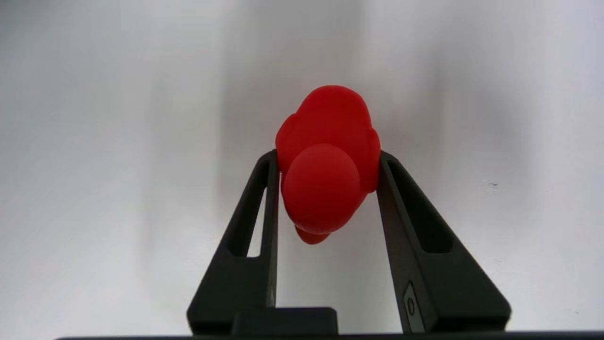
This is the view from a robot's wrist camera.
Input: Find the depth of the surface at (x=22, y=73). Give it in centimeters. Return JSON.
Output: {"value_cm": 16.0}
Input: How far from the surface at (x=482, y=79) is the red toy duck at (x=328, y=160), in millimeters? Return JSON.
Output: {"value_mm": 111}
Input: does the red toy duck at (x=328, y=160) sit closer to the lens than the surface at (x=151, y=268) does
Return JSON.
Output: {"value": true}
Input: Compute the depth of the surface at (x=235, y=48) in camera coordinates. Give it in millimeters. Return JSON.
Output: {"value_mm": 159}
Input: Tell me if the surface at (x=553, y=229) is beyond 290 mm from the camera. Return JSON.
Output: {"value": false}
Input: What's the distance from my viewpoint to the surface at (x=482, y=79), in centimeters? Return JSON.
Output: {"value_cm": 15.6}
